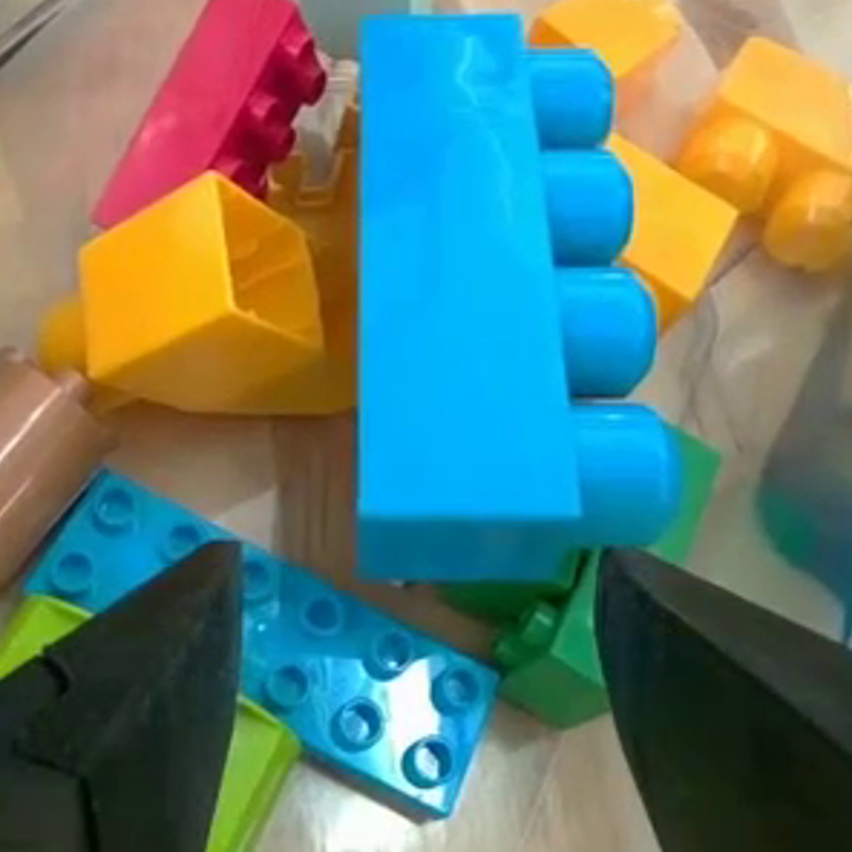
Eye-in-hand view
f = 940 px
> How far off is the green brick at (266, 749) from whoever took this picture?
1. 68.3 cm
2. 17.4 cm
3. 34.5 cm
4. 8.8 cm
2
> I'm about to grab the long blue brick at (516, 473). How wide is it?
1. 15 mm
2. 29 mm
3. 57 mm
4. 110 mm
3
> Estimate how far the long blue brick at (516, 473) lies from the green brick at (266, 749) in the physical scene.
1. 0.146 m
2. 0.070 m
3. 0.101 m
2
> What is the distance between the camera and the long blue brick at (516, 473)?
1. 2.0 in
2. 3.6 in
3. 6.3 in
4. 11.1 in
3
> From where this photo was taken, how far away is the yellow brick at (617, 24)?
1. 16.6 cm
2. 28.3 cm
2
